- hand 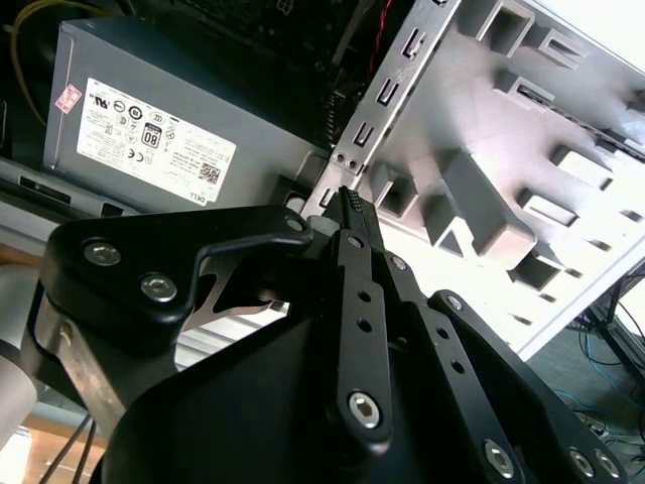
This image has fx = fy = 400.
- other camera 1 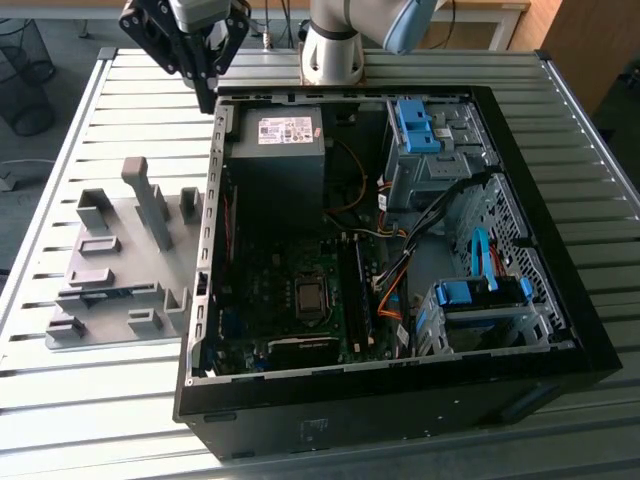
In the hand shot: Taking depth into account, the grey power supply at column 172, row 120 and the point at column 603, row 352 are 1964 millimetres apart.
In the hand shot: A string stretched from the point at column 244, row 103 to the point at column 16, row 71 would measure 185 millimetres.
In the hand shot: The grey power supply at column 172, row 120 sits 202 millimetres from the camera.
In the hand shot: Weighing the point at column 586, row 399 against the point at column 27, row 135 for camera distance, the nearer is the point at column 27, row 135.
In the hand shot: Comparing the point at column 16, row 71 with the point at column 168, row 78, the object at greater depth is the point at column 16, row 71.
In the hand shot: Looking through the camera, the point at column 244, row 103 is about 207 millimetres away.
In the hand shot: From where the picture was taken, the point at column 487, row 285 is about 446 millimetres away.
